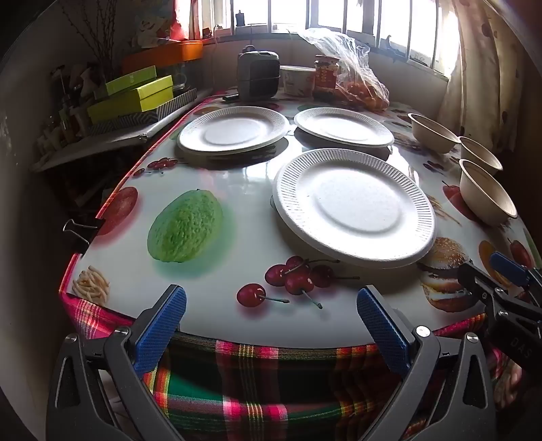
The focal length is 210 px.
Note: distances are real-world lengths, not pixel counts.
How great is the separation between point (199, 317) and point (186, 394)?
58 millimetres

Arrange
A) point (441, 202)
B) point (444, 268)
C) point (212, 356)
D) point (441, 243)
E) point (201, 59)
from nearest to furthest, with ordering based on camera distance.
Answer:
point (212, 356), point (444, 268), point (441, 243), point (441, 202), point (201, 59)

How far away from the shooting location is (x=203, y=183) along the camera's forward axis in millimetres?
224

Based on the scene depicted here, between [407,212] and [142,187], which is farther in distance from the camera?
[142,187]

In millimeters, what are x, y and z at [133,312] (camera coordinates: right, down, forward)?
(-104, 63, 125)

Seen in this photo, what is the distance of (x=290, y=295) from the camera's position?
13.7 centimetres

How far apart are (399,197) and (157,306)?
0.243 metres

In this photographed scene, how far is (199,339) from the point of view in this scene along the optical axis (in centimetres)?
11.8

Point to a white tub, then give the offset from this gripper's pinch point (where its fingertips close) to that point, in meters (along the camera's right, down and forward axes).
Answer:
(298, 79), offset (0.078, -0.446, 0.337)

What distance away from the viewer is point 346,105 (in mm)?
468

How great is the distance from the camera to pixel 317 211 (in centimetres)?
18.9

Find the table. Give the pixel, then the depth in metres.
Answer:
[220,305], 0.133 metres

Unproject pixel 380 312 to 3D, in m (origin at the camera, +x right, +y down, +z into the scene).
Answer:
(0.050, 0.038, 0.080)

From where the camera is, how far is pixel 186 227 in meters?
0.181

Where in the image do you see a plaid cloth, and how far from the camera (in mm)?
(236, 383), 110 mm

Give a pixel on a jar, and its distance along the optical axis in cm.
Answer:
(327,76), 42.4 cm

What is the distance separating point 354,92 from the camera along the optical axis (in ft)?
1.513

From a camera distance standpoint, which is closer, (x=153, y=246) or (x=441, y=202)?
(x=153, y=246)

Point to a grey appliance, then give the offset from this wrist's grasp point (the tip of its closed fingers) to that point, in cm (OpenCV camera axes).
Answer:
[258, 73], offset (-2.6, -39.9, 26.0)

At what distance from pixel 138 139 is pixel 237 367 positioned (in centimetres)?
47.0

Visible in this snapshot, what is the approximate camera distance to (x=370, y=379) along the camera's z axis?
106mm

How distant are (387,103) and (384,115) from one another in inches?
2.61
